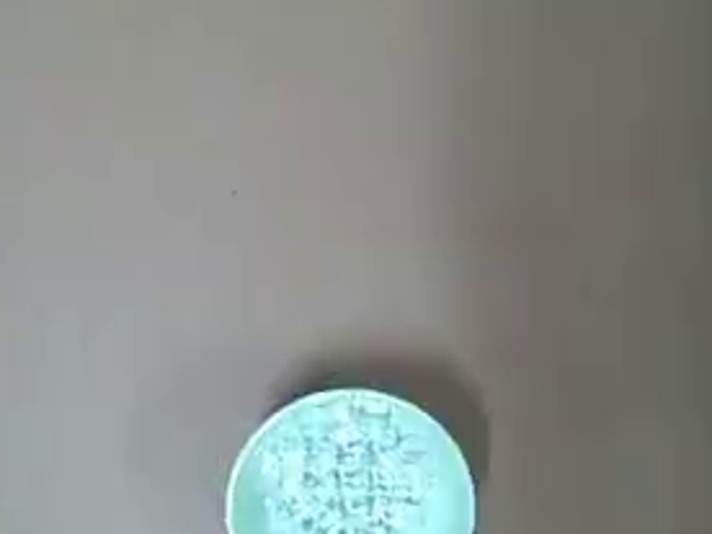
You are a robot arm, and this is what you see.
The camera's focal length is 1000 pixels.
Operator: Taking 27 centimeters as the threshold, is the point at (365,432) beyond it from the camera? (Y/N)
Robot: Y
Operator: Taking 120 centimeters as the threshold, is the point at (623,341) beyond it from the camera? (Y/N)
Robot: N
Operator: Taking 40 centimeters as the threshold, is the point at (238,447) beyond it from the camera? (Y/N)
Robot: Y
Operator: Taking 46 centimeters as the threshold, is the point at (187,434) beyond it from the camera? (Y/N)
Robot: Y
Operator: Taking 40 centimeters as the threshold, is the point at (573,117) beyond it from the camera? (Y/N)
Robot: Y
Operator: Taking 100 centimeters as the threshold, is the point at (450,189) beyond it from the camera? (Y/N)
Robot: N
